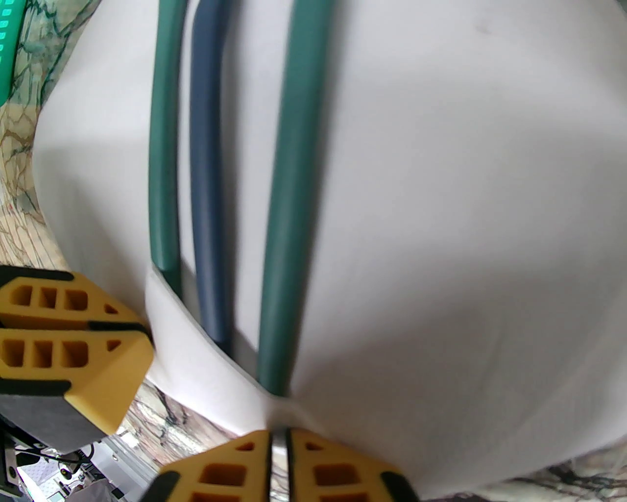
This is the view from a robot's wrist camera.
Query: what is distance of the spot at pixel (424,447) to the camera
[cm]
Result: About 6.5 cm.
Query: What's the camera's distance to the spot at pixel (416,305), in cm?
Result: 5.7 cm.
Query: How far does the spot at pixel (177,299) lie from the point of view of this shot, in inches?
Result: Roughly 3.5 in from the viewpoint.
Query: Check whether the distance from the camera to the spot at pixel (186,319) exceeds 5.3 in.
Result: no
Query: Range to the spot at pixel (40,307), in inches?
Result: I'd estimate 3.6 in.
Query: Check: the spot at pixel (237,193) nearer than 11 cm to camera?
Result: yes
